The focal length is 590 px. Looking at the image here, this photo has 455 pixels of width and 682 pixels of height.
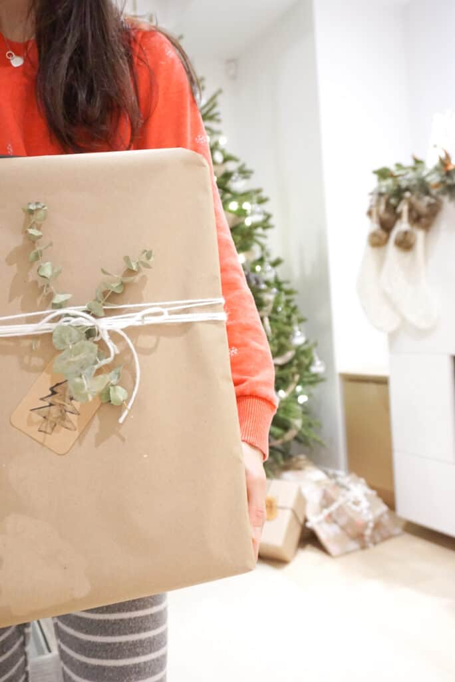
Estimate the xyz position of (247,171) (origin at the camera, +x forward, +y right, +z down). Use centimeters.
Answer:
(252, 9, -73)

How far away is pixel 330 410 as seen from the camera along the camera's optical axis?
2.87 meters

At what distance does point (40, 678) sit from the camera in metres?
1.19

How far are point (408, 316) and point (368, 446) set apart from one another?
31.6 inches

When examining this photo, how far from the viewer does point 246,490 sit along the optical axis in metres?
0.49

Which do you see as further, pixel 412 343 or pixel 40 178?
pixel 412 343

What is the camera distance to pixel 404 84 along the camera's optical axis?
309 cm

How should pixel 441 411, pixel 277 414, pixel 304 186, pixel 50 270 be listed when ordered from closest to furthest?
pixel 50 270 < pixel 441 411 < pixel 277 414 < pixel 304 186

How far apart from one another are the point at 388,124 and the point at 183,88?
2699 millimetres

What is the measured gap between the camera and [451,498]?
6.45ft

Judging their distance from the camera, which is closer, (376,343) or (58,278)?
(58,278)

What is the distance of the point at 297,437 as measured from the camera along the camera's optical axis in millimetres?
2678

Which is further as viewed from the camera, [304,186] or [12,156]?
[304,186]

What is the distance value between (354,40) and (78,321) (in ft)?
9.82

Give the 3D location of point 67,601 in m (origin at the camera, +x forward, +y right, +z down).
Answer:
(0.45, -0.12, 0.20)

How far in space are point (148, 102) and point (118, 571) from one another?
19.3 inches

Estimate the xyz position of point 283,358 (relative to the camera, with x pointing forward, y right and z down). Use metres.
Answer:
(2.41, 0.23, 0.07)

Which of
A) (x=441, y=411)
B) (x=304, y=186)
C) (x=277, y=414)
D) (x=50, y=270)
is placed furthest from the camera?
(x=304, y=186)

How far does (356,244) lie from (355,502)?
132 centimetres

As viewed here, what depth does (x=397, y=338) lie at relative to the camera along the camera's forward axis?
2.18m

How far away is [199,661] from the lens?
1.46 m

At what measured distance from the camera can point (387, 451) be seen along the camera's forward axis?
251 cm

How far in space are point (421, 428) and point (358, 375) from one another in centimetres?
58
